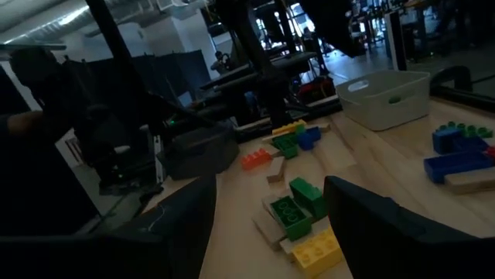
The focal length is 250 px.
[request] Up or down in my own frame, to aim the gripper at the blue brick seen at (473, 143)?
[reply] down
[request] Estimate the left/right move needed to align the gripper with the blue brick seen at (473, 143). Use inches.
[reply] 11.9 inches right
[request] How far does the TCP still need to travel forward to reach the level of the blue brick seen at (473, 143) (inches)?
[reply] 9.0 inches
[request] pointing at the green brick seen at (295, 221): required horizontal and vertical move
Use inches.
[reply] 1.8 inches right; 5.7 inches down
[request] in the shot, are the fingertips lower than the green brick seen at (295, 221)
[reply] no
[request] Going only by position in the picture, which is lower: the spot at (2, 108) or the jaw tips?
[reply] the jaw tips
